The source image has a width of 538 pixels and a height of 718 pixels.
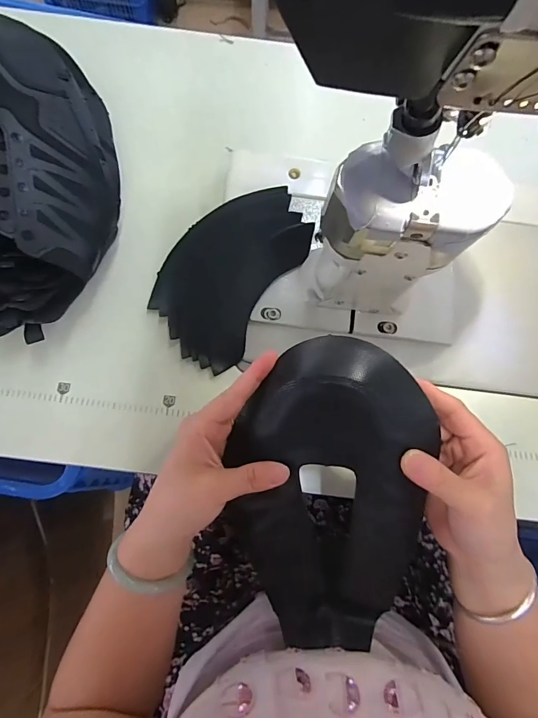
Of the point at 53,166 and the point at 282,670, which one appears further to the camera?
the point at 53,166

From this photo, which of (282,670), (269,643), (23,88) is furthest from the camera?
(269,643)

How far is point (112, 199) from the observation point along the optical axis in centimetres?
38.1

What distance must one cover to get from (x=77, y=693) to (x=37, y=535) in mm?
430

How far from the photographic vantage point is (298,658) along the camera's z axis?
0.279 meters

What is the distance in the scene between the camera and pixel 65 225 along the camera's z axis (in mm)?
344

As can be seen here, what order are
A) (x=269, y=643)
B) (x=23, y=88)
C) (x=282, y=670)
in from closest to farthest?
(x=282, y=670) → (x=23, y=88) → (x=269, y=643)

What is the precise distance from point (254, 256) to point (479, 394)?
0.848ft

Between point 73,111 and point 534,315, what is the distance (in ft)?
1.549

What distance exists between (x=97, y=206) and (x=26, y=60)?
0.387 feet

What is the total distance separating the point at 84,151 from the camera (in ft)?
1.148

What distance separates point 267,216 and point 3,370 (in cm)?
28.9

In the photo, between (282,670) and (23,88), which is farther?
(23,88)

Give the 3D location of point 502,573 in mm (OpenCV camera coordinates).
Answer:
(155, 143, 263)

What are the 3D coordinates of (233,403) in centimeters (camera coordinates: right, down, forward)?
(-2.5, 3.2, 28.5)

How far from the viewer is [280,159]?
0.416m

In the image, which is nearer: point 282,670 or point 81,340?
point 282,670

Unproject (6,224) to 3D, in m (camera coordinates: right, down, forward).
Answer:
(-0.216, -0.110, 0.326)

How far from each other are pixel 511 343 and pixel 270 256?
25.4 centimetres

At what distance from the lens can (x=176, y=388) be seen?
1.225 ft

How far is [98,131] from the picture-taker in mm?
384

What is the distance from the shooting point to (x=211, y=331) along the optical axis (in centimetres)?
37.8

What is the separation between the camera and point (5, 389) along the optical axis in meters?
0.368
